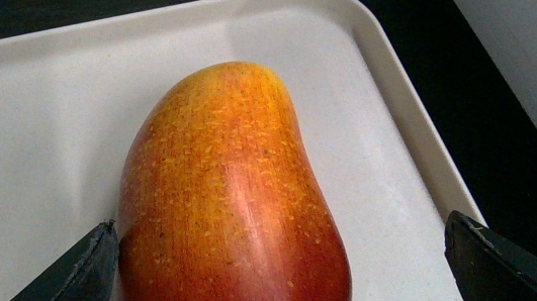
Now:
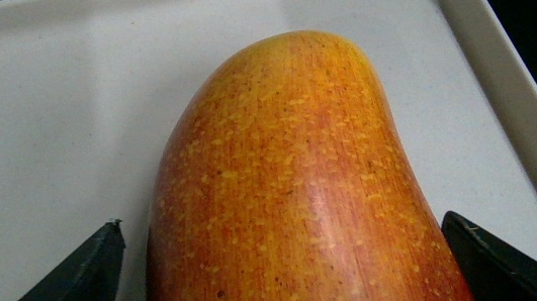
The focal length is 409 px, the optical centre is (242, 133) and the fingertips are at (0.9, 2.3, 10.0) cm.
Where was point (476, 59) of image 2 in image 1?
[380, 79]
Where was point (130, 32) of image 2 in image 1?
[107, 63]
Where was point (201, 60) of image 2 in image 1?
[164, 82]
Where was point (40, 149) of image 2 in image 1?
[33, 157]
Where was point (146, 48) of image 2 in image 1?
[119, 75]
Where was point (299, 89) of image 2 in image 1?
[220, 103]
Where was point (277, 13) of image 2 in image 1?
[226, 45]
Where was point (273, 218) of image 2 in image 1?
[196, 186]
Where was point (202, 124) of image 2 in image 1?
[154, 129]
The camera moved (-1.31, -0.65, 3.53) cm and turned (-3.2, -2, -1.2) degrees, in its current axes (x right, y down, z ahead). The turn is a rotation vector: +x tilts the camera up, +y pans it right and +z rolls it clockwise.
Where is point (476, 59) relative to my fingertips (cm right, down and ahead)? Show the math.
Match in image 1: (380, 79)
Lens distortion: small
With the camera's turn undone = (380, 79) rotated by (3.2, 2, 1.2) degrees = (399, 58)
Parallax in x = 399 − 476 = -77 px
Pixels from centre = 399 − 242 = 157 px
Depth = (focal length × move right − pixels from centre × move ahead) ÷ parallax = (409 × (-1.31) − 157 × 3.53) ÷ (-77) = (-535.79 − 554.21) ÷ (-77) = -1090 ÷ (-77) = 14.2 cm
Right of the camera = (x − centre x) × depth ÷ focal length = (476 − 242) × 14.2 ÷ 409 = 8.1 cm
Down from the camera = (y − centre y) × depth ÷ focal length = (59 − 133) × 14.2 ÷ 409 = -2.6 cm
From the fingertips = (right, down, depth) − fingertips = (8.1, -2.6, 14.2) − (0.9, 2.3, 10.0) = (7.2, -4.9, 4.2) cm
Between the fingers? no
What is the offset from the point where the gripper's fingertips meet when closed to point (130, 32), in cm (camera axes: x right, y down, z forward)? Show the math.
Match in image 1: (107, 63)
Lens distortion: small
With the camera's turn undone = (107, 63) rotated by (3.2, 2, 1.2) degrees = (123, 37)
Parallax in x = 123 − 130 = -7 px, too small to triangulate
Depth ≈ 14.5 cm
Right of the camera = (x − centre x) × depth ÷ focal length = (130 − 242) × 14.5 ÷ 409 = -4.0 cm
Down from the camera = (y − centre y) × depth ÷ focal length = (32 − 133) × 14.5 ÷ 409 = -3.6 cm
From the fingertips = (right, down, depth) − fingertips = (-4.0, -3.6, 14.5) − (0.9, 2.3, 10.0) = (-4.9, -5.9, 4.5) cm
Between the fingers? no
